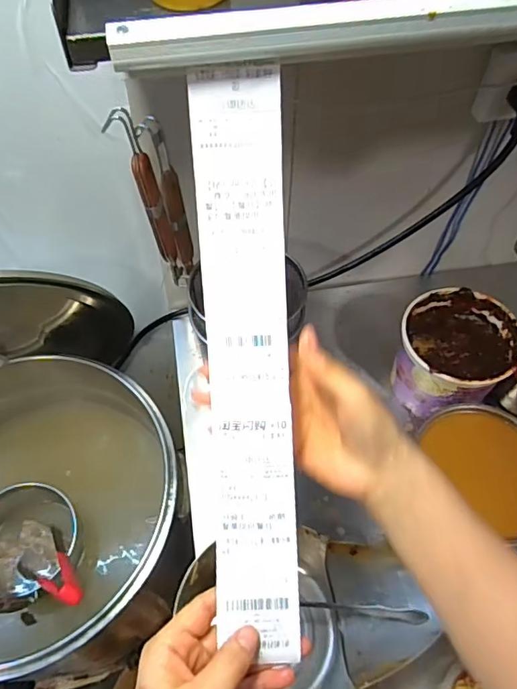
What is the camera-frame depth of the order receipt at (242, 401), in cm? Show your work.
Edge pixels: (241, 65), (261, 663)
True size across the line of sight ≈ 40.0 cm
Apparent size = √((261 − 241)² + (663 − 65)²) = 598 px
Focal length ≈ 510 px
Distance = focal length × true size / apparent size = 510 × 40.0 / 598 = 34.1 cm
